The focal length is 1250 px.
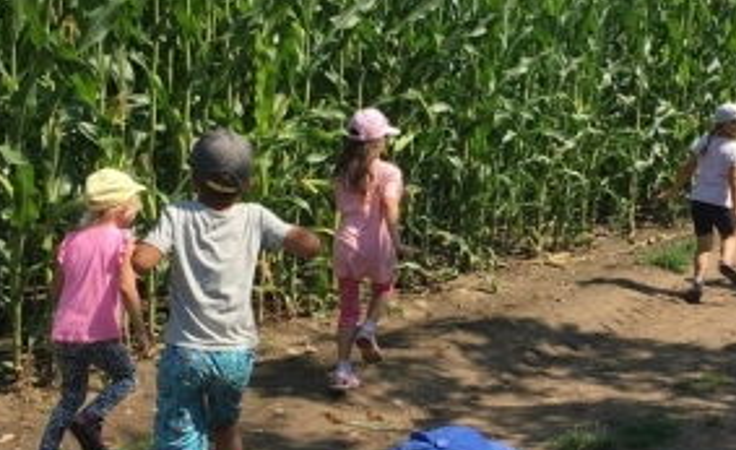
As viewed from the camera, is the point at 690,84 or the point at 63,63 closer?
the point at 63,63

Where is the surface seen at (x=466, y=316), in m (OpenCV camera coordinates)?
(0.72, 0.66, 9.03)

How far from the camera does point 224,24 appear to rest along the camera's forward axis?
7576 millimetres

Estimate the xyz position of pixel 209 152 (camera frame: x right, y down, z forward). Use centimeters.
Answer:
(-61, -28, 495)

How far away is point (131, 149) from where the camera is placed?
7140mm

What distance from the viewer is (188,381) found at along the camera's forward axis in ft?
16.3

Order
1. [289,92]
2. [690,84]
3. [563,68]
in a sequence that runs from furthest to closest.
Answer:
[690,84] → [563,68] → [289,92]

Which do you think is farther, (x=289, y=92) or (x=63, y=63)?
(x=289, y=92)

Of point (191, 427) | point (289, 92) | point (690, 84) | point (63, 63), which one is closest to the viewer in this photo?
point (191, 427)

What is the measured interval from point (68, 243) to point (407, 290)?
4.13 meters

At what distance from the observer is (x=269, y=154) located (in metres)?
7.62

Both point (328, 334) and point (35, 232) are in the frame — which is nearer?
point (35, 232)

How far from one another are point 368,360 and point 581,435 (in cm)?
167

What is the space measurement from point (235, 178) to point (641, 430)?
2924mm

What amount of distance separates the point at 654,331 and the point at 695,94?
4.73m

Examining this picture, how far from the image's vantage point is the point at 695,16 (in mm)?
13002

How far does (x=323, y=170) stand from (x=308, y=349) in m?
1.26

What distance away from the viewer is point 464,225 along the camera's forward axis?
1004 centimetres

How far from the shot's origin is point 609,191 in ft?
39.6

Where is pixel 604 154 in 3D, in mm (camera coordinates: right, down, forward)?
(2249, -668, 11704)

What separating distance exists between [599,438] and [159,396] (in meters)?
2.56

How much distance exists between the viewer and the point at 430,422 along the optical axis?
7012mm

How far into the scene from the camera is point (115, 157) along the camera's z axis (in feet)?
22.5
